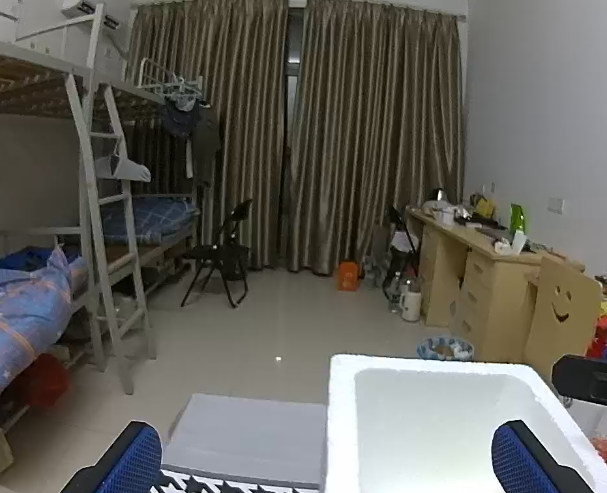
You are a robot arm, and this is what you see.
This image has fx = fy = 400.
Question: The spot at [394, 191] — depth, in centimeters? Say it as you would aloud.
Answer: three hundred seventy-five centimetres

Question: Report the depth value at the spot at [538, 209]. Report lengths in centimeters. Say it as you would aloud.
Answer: two hundred twenty-five centimetres

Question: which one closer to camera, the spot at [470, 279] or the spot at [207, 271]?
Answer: the spot at [470, 279]

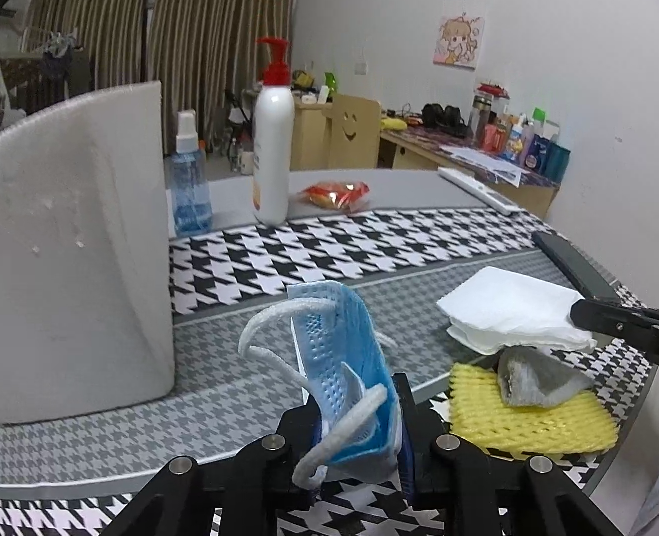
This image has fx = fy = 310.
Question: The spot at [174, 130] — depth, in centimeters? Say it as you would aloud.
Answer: two hundred ninety-six centimetres

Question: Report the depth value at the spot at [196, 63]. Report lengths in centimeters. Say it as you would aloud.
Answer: two hundred sixty-six centimetres

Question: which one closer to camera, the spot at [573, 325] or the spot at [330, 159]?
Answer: the spot at [573, 325]

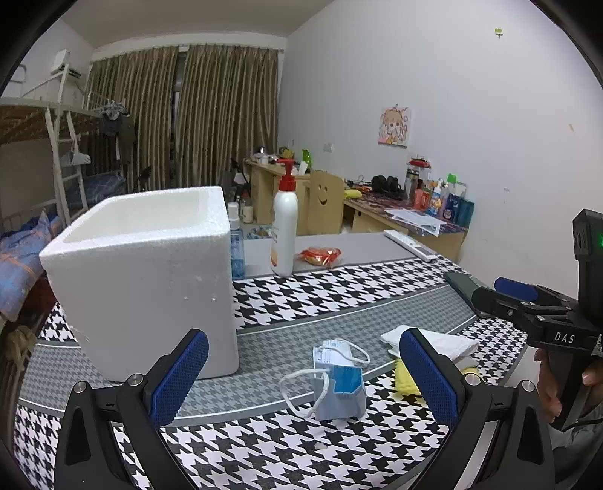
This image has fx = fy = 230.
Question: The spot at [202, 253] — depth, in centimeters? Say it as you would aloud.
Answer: fifteen centimetres

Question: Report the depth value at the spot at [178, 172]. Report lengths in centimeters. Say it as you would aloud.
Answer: three hundred three centimetres

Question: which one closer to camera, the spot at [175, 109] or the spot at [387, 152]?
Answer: the spot at [387, 152]

